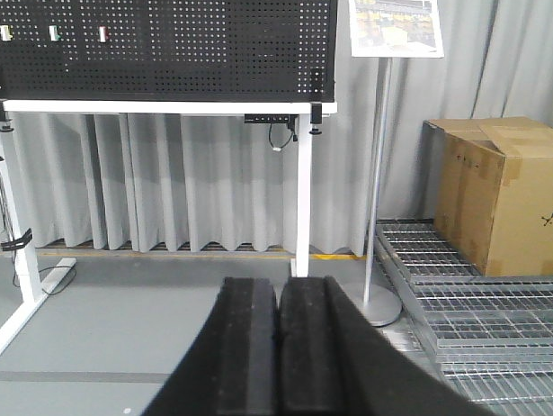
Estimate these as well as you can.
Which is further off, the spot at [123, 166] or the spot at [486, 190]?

The spot at [123, 166].

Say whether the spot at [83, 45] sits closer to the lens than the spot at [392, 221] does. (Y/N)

Y.

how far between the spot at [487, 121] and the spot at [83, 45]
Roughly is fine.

About 1.7 m.

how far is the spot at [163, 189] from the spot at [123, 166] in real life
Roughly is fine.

About 0.2 m.

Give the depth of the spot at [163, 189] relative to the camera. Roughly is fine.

About 2.1 m.

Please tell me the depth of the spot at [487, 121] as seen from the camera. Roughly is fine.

About 2.0 m.

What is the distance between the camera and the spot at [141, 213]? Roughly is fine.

About 2.1 m.

